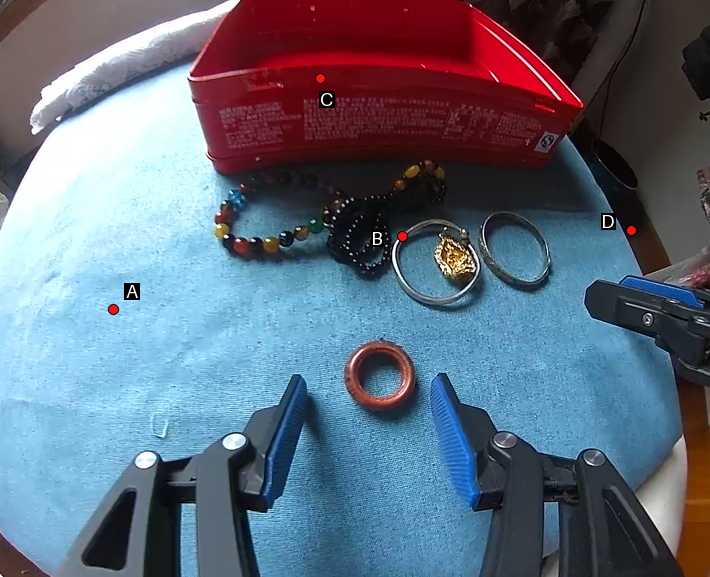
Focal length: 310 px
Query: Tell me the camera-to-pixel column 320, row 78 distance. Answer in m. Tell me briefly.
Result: Maybe 0.125 metres.
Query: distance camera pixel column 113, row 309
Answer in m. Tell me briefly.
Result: I'd say 0.131 metres.
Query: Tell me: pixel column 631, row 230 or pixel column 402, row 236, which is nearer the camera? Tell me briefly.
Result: That's pixel column 402, row 236.
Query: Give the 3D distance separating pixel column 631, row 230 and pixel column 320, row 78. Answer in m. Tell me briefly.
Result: 1.230 metres
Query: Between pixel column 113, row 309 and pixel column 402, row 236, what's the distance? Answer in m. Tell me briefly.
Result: My estimate is 0.161 metres.
